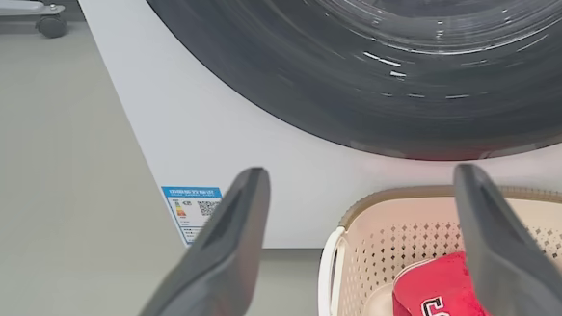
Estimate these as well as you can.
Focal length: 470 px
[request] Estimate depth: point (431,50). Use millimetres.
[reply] Somewhere near 369 millimetres.
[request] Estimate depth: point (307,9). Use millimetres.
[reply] Somewhere near 372 millimetres.
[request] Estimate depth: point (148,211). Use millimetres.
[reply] Somewhere near 610 millimetres.
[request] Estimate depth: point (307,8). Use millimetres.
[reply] Somewhere near 372 millimetres.
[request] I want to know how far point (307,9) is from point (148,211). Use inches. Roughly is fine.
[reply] Straight line: 14 inches.
